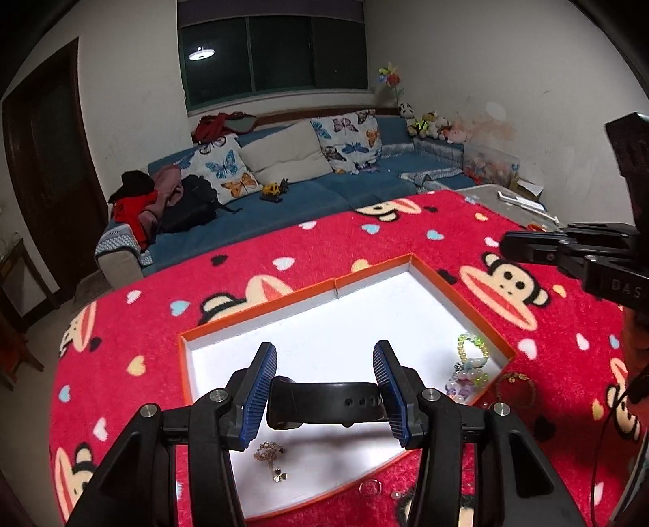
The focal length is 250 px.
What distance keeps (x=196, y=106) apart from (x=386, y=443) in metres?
2.649

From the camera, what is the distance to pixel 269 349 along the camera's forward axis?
0.111m

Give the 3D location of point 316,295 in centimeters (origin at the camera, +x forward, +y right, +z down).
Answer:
(28.2, -1.0, 1.5)

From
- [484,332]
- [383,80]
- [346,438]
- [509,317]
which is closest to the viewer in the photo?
[346,438]

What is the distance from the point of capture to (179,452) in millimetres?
162

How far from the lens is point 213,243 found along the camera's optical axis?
103.2cm

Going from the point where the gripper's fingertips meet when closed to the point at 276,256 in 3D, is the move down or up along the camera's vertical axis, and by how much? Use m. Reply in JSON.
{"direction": "up", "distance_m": 0.073}

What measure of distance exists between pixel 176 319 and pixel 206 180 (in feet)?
4.121

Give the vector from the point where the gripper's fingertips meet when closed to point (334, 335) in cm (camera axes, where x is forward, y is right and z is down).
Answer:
(12.9, 1.0, 2.2)

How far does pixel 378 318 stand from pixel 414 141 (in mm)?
2292

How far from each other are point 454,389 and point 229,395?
8.18 inches

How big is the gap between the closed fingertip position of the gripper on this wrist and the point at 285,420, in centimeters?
4.6

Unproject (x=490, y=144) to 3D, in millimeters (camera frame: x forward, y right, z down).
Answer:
(1462, 1336, -1112)

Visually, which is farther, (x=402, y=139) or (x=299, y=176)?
(x=402, y=139)

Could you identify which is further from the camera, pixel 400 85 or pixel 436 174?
pixel 400 85

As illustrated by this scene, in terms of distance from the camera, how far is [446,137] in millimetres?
1712

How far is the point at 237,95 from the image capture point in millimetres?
1809

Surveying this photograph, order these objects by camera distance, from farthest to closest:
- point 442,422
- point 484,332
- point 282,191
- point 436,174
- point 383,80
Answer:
point 383,80 → point 436,174 → point 282,191 → point 484,332 → point 442,422

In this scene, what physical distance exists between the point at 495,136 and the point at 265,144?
5.820ft

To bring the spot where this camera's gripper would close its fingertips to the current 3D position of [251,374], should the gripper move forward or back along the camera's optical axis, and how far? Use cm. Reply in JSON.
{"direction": "back", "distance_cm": 3.9}

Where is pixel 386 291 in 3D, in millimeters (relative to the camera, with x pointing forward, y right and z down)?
(305, 76, 12)

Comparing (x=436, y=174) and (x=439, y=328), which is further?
(x=436, y=174)

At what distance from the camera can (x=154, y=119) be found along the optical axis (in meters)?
1.137

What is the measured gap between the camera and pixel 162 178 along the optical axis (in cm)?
112.7

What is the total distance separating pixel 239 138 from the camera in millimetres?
1424

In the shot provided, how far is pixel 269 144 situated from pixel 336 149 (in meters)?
0.492

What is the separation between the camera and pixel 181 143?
136.3 cm
